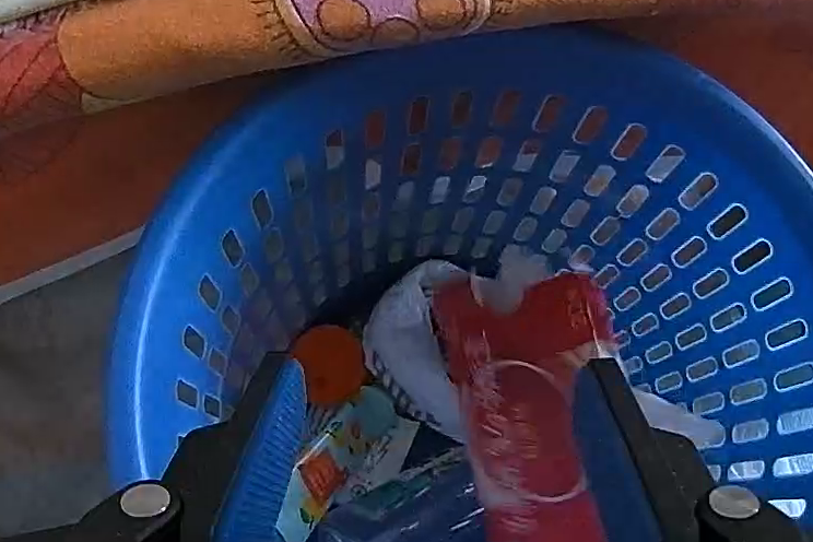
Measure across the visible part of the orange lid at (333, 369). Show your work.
True size ≈ 4.6 cm
Edge pixels: (315, 325), (347, 401)
Apparent size = √((347 - 315)² + (401 - 325)²) = 82 px
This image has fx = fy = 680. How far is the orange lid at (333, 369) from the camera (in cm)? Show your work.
Depth = focal length × true size / apparent size = 680 × 4.6 / 82 = 38.1 cm
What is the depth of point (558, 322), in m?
0.313
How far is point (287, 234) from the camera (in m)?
0.267
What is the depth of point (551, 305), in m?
0.317
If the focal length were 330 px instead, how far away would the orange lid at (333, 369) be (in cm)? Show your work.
Depth = focal length × true size / apparent size = 330 × 4.6 / 82 = 18.5 cm
